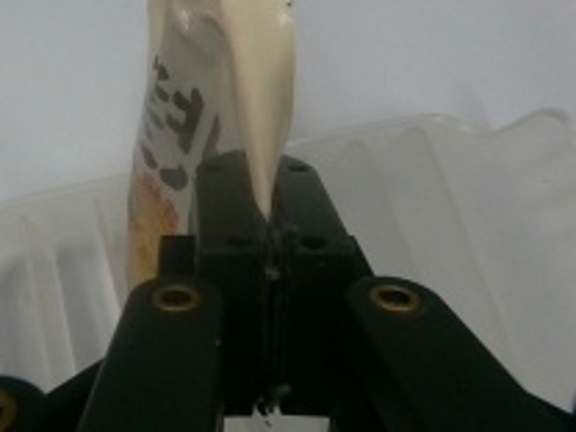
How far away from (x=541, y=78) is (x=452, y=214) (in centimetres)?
13.4

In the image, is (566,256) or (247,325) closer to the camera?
(247,325)

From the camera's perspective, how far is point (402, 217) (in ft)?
0.837

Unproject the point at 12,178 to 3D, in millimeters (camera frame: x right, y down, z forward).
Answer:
(-127, -17, 262)

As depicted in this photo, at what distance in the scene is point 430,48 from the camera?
33.8 cm

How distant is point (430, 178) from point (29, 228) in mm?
175

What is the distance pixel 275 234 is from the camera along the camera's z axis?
88 millimetres

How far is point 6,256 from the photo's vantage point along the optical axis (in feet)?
0.829

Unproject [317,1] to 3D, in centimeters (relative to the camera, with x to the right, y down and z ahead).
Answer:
(1.5, -11.8, 33.1)

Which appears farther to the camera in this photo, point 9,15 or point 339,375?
point 9,15

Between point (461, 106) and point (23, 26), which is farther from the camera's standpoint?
point (461, 106)

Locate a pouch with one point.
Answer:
(214,54)

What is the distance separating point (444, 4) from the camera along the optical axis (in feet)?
1.149

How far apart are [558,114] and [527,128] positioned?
12 mm

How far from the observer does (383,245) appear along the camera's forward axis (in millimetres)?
253

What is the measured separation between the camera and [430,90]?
1.085 ft

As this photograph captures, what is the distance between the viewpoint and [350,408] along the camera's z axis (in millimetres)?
79

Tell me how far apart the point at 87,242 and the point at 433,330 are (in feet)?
0.713
